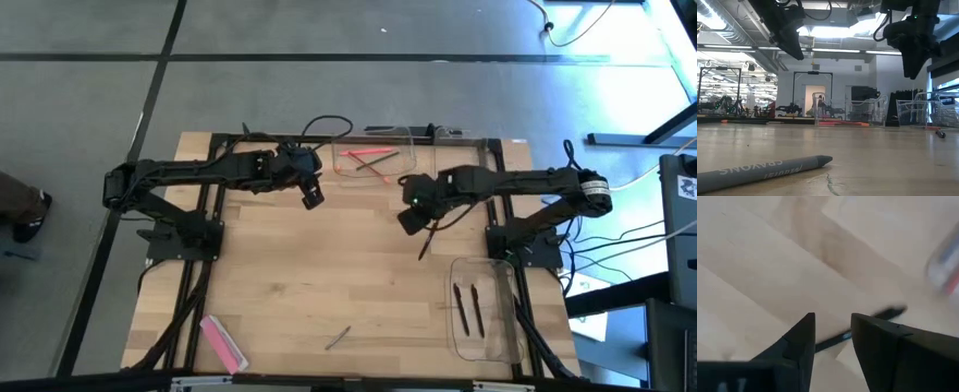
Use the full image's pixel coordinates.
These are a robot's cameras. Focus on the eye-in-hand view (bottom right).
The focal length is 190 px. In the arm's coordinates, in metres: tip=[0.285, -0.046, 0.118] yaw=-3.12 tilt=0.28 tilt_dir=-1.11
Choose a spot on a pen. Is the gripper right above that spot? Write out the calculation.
Pen: at (888, 313)
Where the gripper would land: (841, 291)
Error right in the image ≈ 0.058 m
Error up in the image ≈ -0.027 m
Image right, in the arm's axes = (cos(yaw), sin(yaw)) = (cos(-3.12), sin(-3.12)) = (-1.000, -0.022)
Image up, in the arm's axes = (-sin(yaw), cos(yaw)) = (0.022, -1.000)
Move = error right · image right + error up · image up = 0.058 · (-1.000, -0.022) + (-0.027) · (0.022, -1.000) = (-0.059, 0.026) m
Target = tip + move = (0.285, -0.046) + (-0.059, 0.026) = (0.226, -0.020) m
Length of the move = √((-0.059)² + 0.026²) = 0.064 m
Lined up (within 0.02 m)? 0.064 ≥ 0.02, so no
